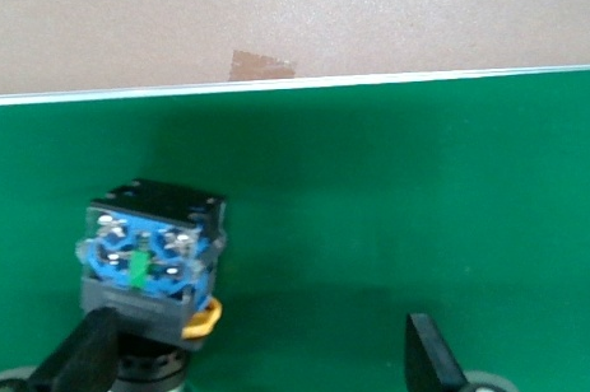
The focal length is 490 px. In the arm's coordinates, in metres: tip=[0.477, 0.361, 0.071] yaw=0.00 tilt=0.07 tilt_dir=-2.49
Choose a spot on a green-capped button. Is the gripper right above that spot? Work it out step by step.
Green-capped button: pixel (151, 275)
Going straight down, the gripper lands at: (266, 319)
Offset right in the picture ≈ -0.032 m
Offset up in the picture ≈ 0.025 m
Picture right, in the arm's axes = (cos(yaw), sin(yaw)) = (cos(0.00), sin(0.00)) = (1.000, 0.000)
Picture up, in the arm's axes = (-sin(yaw), cos(yaw)) = (0.000, 1.000)
Move = offset right · picture right + offset up · picture up = -0.032 · (1.000, 0.000) + 0.025 · (0.000, 1.000) = (-0.032, 0.025) m
New position = tip + move = (0.477, 0.361) + (-0.032, 0.025) = (0.445, 0.386) m
Distance to move = √((-0.032)² + 0.025²) = 0.041 m
Lined up (within 0.02 m)? 0.041 ≥ 0.02, so no
